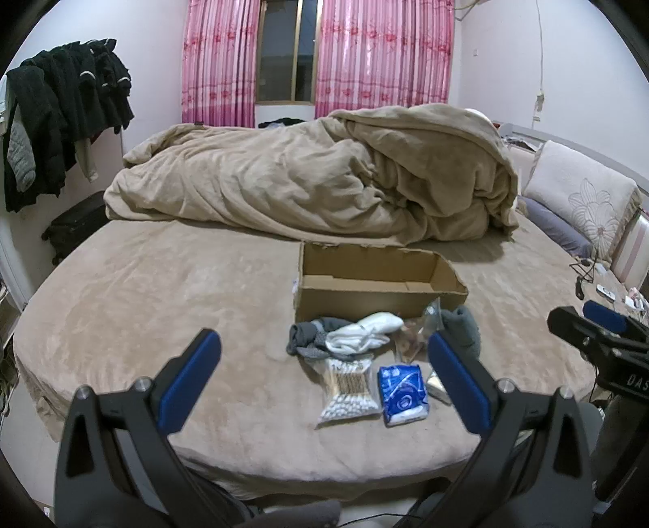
**i need the depth for pixel x=291, y=372
Measure in inches. Reply in plain English.**
The scene depth at pixel x=291, y=372 is 11.1 in.

**what's the real distance pixel x=370, y=251 to pixel x=291, y=372
Measure in inches. Reply in plain English.**
Straight-line distance, pixel x=370, y=251 to pixel x=291, y=372: 9.3 in.

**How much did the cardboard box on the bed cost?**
Can't tell from the photo.

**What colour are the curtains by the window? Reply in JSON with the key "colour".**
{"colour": "pink"}

**From where the camera stands, is the cotton-swab bag located at x=349, y=390 or the rumpled beige duvet located at x=325, y=179 closer? Reply in plain English.**
Of the cotton-swab bag located at x=349, y=390 and the rumpled beige duvet located at x=325, y=179, the lower depth value goes to the cotton-swab bag.

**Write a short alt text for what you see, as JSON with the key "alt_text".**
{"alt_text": "A bedroom with an open cardboard box and small household items on a bed, a bunched-up blanket behind them, and black and blue grippers in the foreground."}

